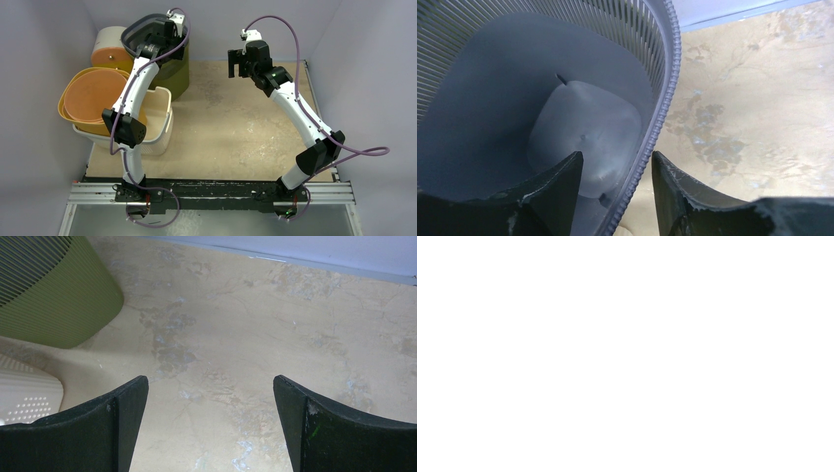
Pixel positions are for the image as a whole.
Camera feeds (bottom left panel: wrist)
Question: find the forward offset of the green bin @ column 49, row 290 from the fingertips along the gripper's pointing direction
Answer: 7.2 inches

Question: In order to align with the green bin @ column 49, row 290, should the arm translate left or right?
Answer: left

